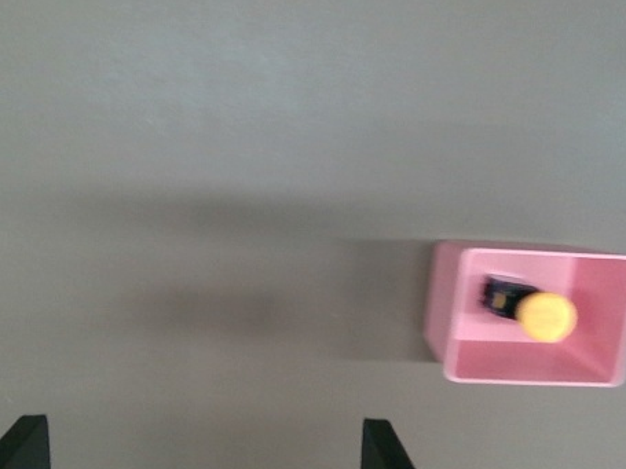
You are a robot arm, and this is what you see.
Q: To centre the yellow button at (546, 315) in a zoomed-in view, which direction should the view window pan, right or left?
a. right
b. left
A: a.
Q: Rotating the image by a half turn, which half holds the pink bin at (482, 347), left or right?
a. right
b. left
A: b.
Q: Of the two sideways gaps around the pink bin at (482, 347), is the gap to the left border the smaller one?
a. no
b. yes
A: a.
